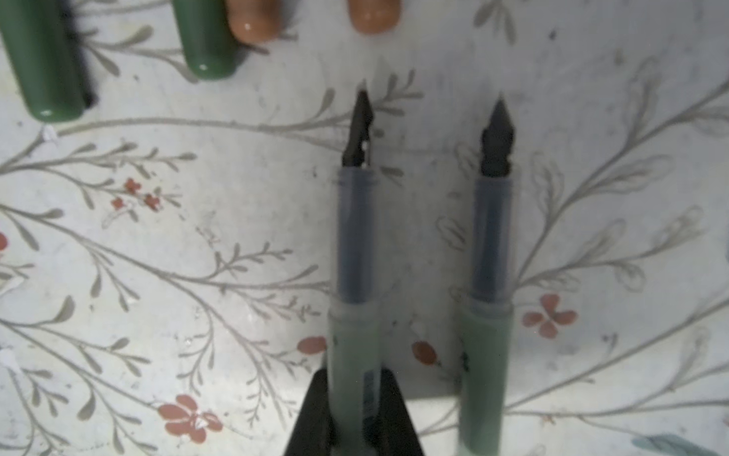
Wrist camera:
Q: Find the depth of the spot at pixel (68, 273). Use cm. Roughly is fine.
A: 9
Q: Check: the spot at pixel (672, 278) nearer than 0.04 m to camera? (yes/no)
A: No
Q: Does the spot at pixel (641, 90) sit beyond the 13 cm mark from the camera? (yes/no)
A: No
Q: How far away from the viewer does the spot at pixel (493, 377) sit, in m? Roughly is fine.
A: 0.08
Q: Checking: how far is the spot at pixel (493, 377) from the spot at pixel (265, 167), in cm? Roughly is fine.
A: 7
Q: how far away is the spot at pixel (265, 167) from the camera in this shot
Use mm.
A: 79
